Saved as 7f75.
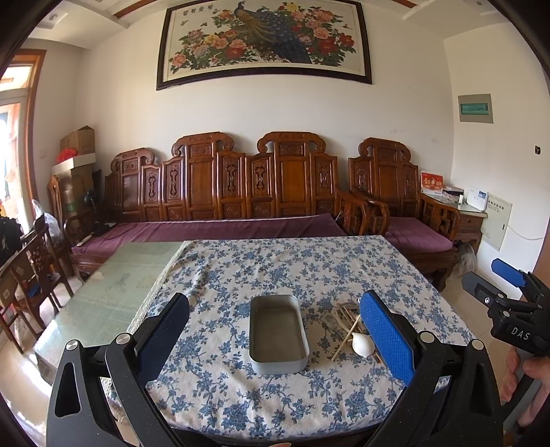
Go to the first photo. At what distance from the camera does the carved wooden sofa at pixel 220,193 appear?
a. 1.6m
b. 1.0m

a

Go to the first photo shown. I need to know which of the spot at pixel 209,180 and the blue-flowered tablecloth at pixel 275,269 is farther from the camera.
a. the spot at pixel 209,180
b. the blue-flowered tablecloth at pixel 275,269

a

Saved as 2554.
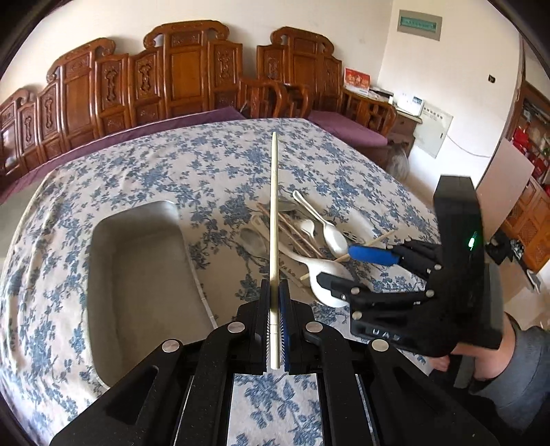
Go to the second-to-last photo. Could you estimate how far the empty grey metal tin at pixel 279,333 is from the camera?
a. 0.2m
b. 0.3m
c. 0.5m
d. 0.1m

c

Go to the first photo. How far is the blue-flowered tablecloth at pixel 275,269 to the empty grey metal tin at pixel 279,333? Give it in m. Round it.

0.3m

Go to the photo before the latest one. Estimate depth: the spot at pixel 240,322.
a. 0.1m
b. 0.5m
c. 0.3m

b

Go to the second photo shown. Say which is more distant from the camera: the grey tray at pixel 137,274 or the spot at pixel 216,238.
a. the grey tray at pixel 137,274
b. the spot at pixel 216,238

b

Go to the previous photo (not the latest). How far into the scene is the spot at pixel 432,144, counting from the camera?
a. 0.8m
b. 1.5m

b

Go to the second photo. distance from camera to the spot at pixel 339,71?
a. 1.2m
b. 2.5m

a

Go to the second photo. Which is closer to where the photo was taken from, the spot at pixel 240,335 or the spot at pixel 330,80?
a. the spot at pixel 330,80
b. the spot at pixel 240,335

b

